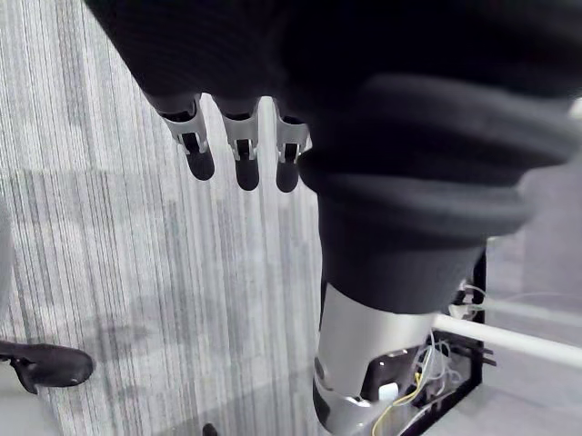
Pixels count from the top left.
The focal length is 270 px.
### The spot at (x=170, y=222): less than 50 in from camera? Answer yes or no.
yes

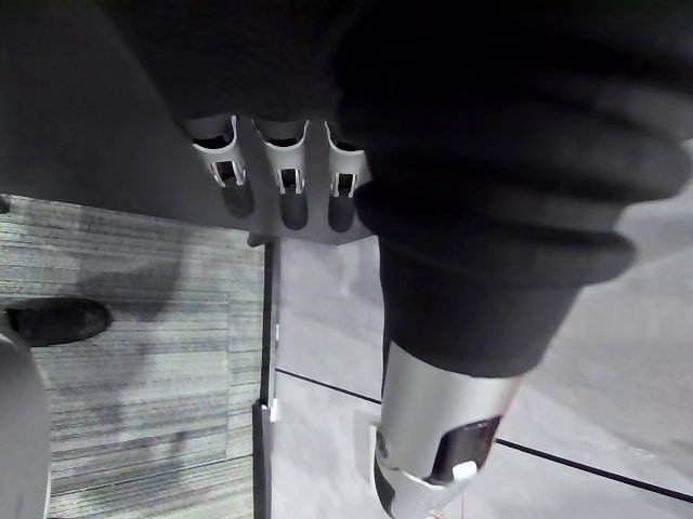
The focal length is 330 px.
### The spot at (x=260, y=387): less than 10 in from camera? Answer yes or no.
no

